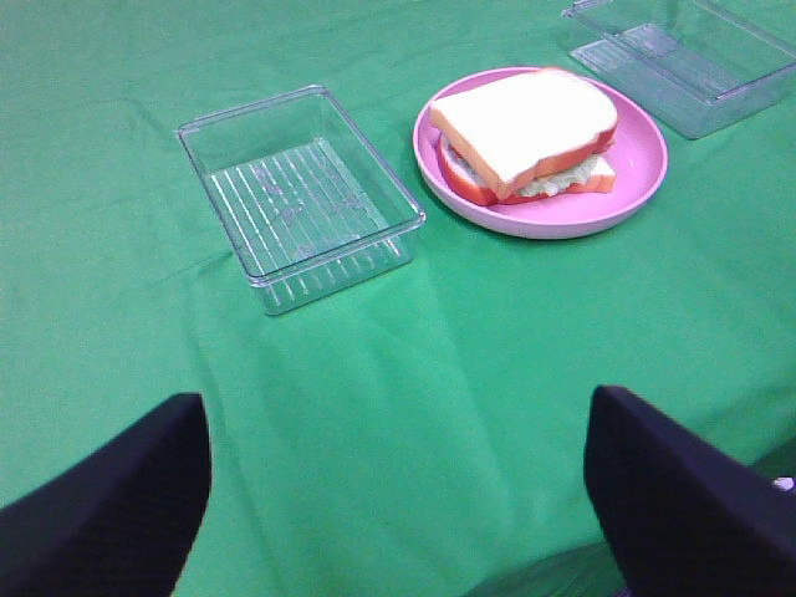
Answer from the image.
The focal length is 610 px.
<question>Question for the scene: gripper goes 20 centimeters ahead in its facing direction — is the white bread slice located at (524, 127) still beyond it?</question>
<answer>Yes</answer>
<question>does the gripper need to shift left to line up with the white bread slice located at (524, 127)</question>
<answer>No</answer>
